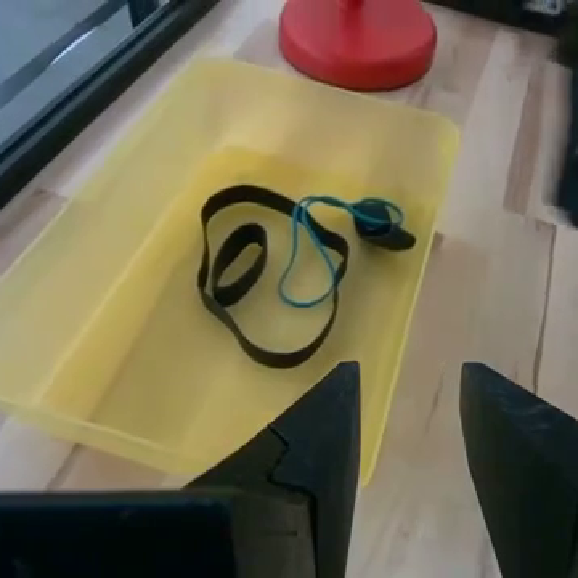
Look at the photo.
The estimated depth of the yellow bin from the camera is 290 millimeters.
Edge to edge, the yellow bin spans 202 millimeters.
